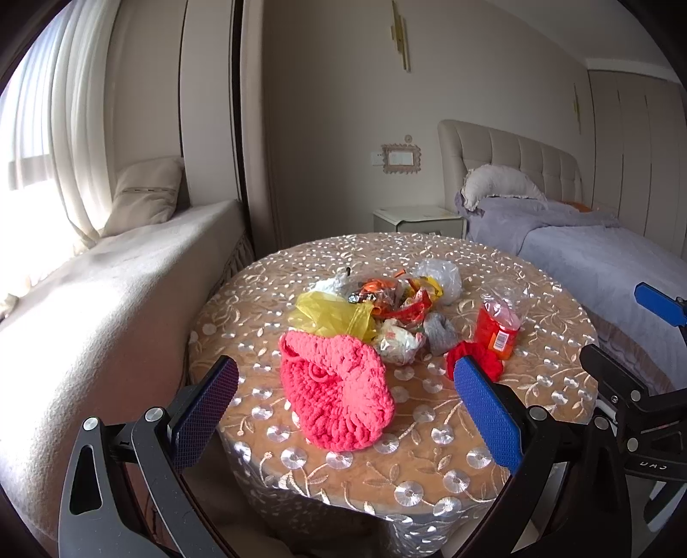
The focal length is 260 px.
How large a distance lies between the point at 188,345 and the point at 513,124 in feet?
8.18

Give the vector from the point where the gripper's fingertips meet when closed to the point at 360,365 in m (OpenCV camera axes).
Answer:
(0.013, 0.034, 0.097)

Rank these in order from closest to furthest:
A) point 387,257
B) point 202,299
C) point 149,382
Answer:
1. point 149,382
2. point 202,299
3. point 387,257

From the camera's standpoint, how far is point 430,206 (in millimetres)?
1689

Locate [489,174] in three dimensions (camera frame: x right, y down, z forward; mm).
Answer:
(930, -732, 1422)

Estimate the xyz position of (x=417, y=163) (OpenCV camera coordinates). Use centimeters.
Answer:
(48.9, -84.2, 160.6)

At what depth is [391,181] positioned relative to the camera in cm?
163.6

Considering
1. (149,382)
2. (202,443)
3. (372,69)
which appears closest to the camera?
(202,443)

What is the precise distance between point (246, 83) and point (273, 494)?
126.6cm

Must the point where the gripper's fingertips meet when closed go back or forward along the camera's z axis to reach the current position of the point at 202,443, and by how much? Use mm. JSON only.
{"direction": "back", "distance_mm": 59}

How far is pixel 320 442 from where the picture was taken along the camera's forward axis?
0.22 metres

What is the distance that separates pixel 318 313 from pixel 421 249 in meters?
0.50

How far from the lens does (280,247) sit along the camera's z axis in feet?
3.90

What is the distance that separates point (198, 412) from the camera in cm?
7.3

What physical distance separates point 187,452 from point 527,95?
2.78 meters

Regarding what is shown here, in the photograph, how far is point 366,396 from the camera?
8.58 inches

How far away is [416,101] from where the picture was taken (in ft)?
4.58

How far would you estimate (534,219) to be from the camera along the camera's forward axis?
1.10 meters

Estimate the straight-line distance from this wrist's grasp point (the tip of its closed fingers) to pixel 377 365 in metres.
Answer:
0.10

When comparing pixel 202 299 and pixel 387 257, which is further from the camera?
pixel 387 257

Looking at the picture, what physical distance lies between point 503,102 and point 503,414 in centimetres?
241.1

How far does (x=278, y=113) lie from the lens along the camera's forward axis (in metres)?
1.27

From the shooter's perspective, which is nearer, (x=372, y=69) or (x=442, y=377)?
(x=442, y=377)

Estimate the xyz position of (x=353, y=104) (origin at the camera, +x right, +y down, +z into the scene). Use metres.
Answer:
(0.046, -1.132, 1.348)

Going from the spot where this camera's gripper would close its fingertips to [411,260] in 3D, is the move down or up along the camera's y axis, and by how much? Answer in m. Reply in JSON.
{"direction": "up", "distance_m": 0.101}

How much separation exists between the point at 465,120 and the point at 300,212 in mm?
1378

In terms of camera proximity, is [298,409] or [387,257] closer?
[298,409]
